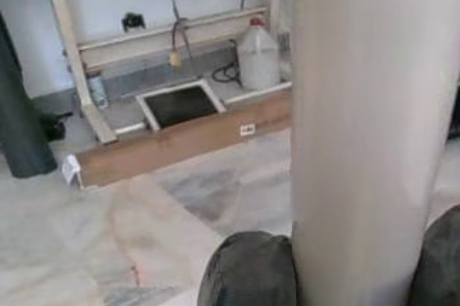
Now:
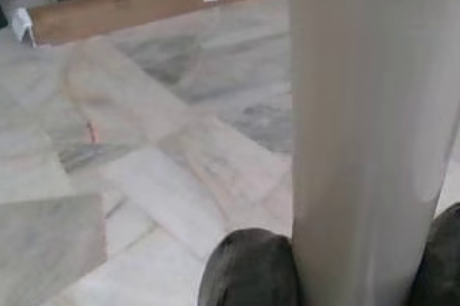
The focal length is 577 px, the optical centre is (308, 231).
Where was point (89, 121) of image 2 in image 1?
[133, 264]
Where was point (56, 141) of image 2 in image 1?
[102, 286]
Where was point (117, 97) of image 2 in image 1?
[161, 237]
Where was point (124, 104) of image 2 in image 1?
[168, 244]
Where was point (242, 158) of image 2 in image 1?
hidden
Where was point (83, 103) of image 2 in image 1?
[128, 244]
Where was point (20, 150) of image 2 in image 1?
[67, 297]
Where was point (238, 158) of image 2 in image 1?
hidden
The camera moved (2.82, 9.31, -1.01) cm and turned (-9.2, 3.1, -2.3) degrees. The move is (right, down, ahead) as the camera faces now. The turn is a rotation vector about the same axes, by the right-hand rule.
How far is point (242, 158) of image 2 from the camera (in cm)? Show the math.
Same point in image 1: hidden, so can't triangulate
Estimated depth: about 116.4 cm
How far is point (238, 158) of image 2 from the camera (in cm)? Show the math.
Same point in image 1: hidden, so can't triangulate
Estimated depth: about 116.4 cm
